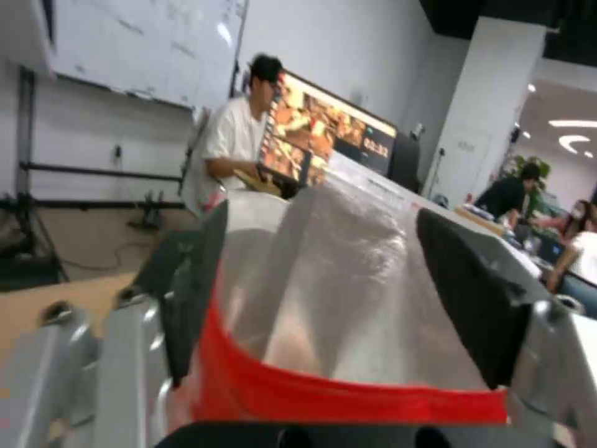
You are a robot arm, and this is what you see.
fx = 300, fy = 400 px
the spot at <124, 60> camera range = 7.6 ft
the spot at <150, 175> camera range = 9.5 ft
the spot at <213, 73> camera range = 9.9 ft
the spot at <88, 45> camera range = 6.9 ft
the spot at <55, 104> camera range = 7.2 ft
the spot at <43, 203> camera range = 7.5 ft
estimated 3D distance, the spot at <150, 175> to the spot at <137, 172> = 0.4 ft
measured distance the spot at <43, 203> to the spot at <88, 45> = 3.2 ft
